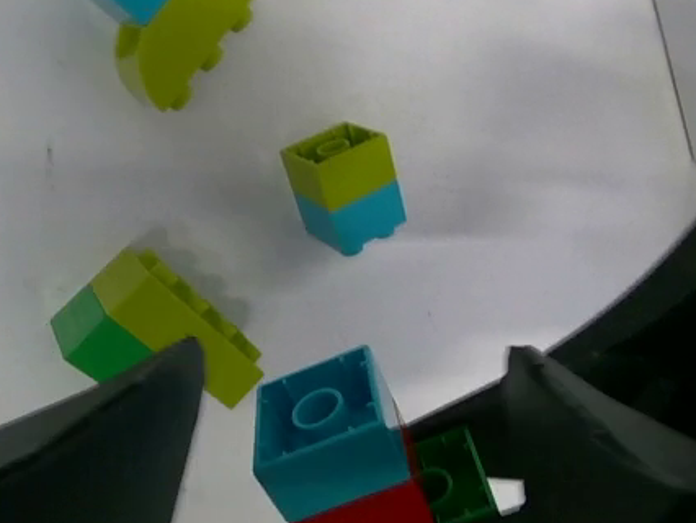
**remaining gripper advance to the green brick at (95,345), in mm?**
33 millimeters.

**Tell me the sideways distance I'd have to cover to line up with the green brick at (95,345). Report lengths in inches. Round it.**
Left 3 inches.

